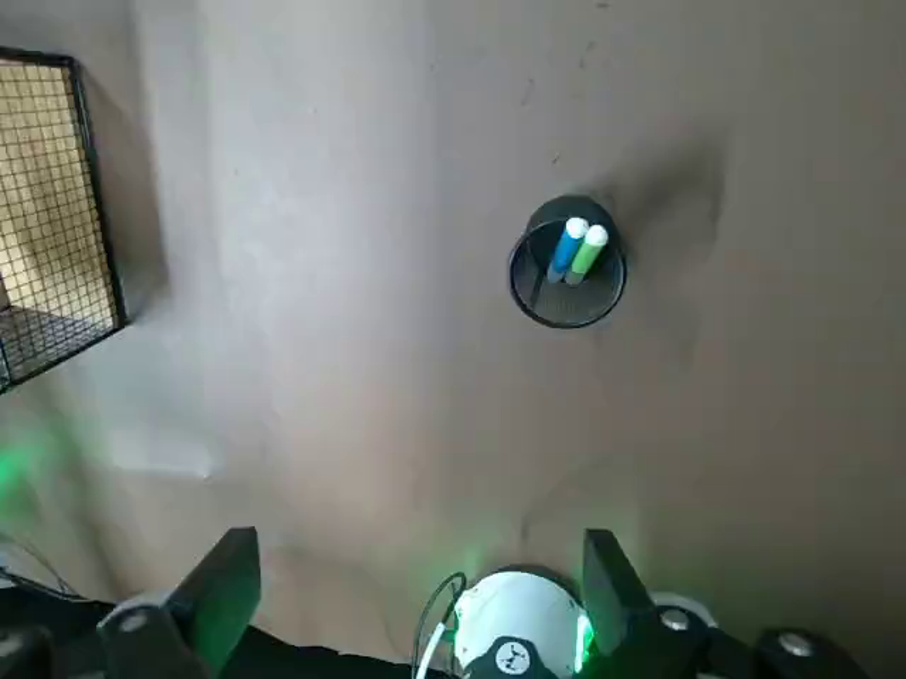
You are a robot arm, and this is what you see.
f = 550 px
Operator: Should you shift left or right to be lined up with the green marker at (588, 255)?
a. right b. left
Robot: a.
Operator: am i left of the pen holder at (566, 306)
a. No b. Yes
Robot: b.
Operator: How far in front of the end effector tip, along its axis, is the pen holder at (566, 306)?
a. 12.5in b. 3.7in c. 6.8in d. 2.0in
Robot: a.
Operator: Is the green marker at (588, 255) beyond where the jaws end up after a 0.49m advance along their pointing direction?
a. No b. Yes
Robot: a.
